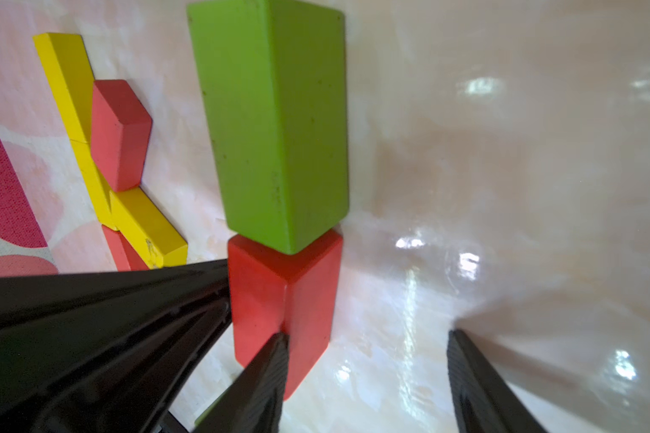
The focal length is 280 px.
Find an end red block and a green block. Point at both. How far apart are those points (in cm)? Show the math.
End red block: at (130, 262), depth ≈ 20.9 cm
Green block: at (268, 41), depth ≈ 6.4 cm
Gap in the image plane ≈ 17.2 cm
Depth gap = 20.9 - 6.4 = 14.5 cm
Straight-line distance = √(gap in the image plane² + depth gap²) = √(17.2² + 14.5²) = 22.5 cm
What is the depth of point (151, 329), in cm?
8.9
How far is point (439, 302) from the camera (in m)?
0.097
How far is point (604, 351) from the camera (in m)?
0.076
